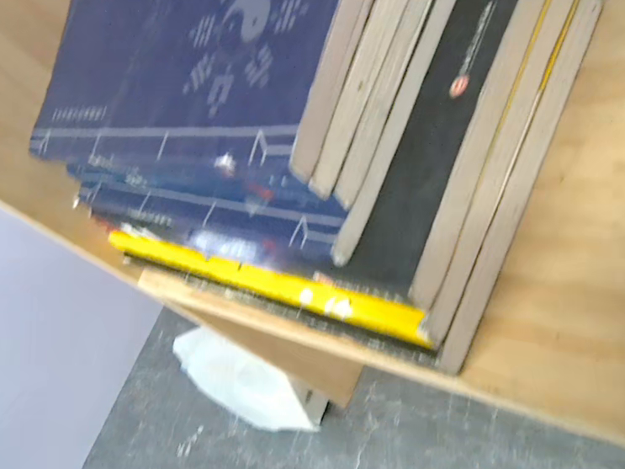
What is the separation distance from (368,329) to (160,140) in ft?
0.311

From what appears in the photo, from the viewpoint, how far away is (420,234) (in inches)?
6.29

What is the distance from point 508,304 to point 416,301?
0.129 ft

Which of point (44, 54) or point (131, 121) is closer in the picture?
point (131, 121)

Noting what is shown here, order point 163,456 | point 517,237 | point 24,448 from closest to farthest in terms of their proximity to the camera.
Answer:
point 517,237 → point 163,456 → point 24,448

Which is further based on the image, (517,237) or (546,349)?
(517,237)

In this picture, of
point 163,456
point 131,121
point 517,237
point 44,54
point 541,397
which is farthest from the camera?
point 163,456

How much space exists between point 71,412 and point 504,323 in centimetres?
62.2

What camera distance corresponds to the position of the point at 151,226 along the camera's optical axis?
0.842ft

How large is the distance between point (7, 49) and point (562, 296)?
255 millimetres

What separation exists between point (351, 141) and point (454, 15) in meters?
0.059

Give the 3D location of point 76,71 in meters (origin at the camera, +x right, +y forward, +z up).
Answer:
(-0.103, 0.265, 0.066)

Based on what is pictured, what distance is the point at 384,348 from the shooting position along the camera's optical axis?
188mm

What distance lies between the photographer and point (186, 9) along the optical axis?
0.218 m

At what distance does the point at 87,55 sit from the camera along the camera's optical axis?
261 mm

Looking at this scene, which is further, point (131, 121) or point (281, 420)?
point (281, 420)

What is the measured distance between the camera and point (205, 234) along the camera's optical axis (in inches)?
8.93

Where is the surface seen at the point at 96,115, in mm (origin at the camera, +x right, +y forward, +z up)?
(-87, 243, 44)

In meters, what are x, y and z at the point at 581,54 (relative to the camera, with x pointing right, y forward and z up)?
(0.095, 0.199, 0.059)

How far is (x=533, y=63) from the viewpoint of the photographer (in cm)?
17.8

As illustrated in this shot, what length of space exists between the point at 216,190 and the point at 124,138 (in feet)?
0.156

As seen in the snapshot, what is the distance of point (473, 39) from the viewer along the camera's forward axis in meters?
0.179

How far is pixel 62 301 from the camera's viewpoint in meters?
0.659
